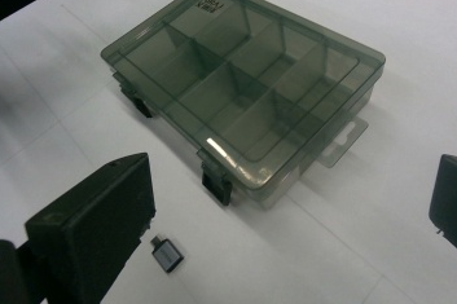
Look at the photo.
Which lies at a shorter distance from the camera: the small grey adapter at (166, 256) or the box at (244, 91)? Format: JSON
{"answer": "small grey adapter"}
